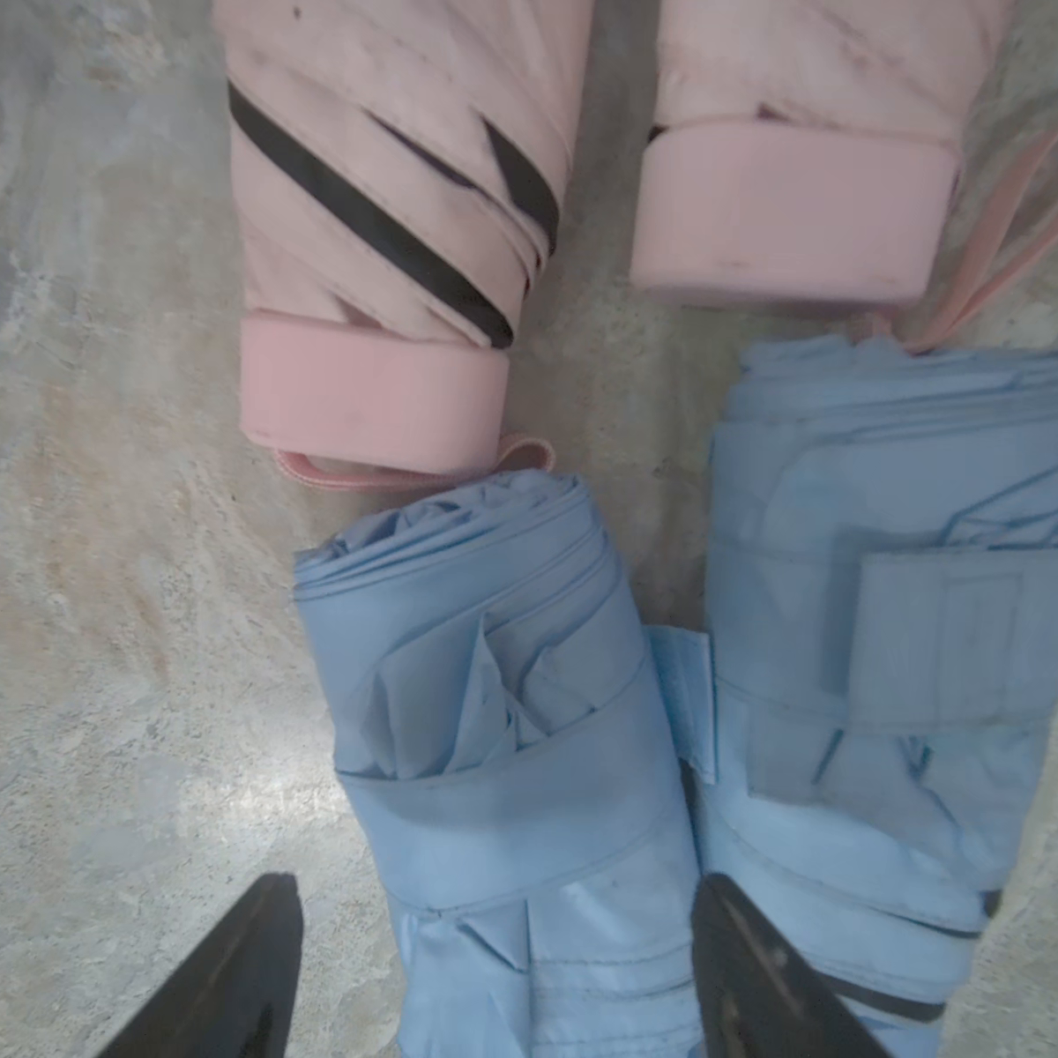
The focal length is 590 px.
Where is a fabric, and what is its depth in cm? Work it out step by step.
Location: (470, 614)
Edges: (360, 819), (672, 746)
Span in the image = sqrt((672 - 360)^2 + (819 - 746)^2) = 320 px
True span ≈ 6.6 cm
Distance = focal length * true span / span in the image = 590 * 6.6 / 320 = 12.2 cm
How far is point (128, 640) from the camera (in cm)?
15.7
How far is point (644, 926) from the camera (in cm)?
12.2
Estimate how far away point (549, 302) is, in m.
0.133
